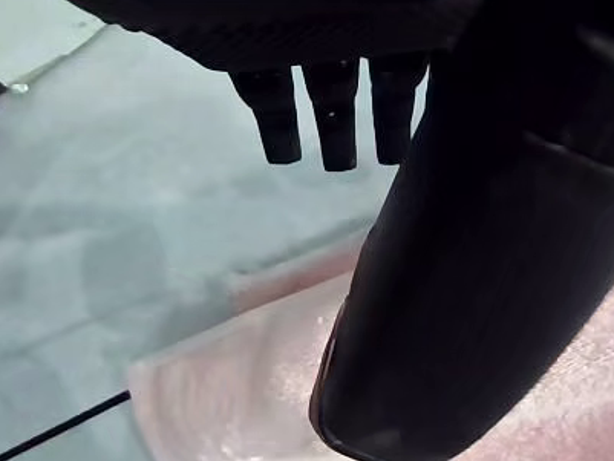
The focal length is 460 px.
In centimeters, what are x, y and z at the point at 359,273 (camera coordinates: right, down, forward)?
(0.7, 0.6, 6.4)

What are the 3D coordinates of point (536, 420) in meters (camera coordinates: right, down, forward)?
(0.087, 0.072, 0.168)

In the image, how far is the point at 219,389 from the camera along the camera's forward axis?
20.0 cm

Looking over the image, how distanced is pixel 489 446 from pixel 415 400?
5.79 inches

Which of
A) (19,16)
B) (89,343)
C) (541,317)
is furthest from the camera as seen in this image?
(89,343)

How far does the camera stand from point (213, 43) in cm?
6.8

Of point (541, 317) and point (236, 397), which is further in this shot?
point (236, 397)

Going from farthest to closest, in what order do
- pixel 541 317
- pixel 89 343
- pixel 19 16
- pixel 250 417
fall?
pixel 89 343, pixel 19 16, pixel 250 417, pixel 541 317

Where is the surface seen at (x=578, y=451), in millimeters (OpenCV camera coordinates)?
(104, 85, 168)

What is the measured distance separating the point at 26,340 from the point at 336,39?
1.104 feet

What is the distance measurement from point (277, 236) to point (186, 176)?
2.66 inches

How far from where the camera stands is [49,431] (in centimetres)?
32.7

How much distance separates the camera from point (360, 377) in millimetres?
64

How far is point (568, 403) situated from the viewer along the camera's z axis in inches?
6.31

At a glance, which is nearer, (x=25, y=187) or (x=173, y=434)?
(x=173, y=434)

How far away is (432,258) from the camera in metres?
0.050

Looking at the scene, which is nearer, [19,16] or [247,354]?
[247,354]

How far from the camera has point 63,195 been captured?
31.6 cm

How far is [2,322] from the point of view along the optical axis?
0.336 meters

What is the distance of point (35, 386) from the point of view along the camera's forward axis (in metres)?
0.329

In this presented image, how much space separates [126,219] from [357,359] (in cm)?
26.5

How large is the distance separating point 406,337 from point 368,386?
1.1 cm

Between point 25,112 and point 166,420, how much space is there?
8.82 inches
